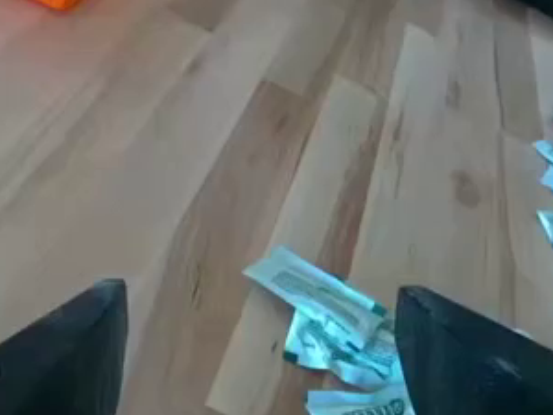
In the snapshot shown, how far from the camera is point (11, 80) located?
30.1 cm

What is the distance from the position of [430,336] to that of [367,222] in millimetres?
246

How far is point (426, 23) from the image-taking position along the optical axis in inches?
21.88

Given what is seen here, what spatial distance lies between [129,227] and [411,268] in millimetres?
154

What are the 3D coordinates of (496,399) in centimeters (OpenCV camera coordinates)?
(2.8, 2.5, 7.9)

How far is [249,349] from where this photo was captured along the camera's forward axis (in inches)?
10.01

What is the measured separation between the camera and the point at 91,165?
0.934 feet

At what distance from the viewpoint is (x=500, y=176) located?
0.43 metres

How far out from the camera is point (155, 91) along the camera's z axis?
0.34 metres

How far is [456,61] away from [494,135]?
0.308ft

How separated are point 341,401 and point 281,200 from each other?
0.372 feet

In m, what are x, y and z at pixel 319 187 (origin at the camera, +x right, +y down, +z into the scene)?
(0.024, -0.011, 0.344)

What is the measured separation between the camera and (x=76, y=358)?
7.7 cm

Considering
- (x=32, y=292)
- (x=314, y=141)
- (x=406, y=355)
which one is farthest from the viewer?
(x=314, y=141)

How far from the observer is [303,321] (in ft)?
0.88

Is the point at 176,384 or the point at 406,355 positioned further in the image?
the point at 176,384

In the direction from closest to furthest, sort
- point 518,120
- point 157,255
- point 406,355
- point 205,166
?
1. point 406,355
2. point 157,255
3. point 205,166
4. point 518,120

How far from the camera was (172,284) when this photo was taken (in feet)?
0.85

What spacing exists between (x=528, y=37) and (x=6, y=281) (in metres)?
0.57

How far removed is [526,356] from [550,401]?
0.034ft

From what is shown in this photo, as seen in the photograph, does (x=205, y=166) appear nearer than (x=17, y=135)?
No

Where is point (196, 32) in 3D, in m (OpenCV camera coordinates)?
(-0.054, -0.118, 0.398)
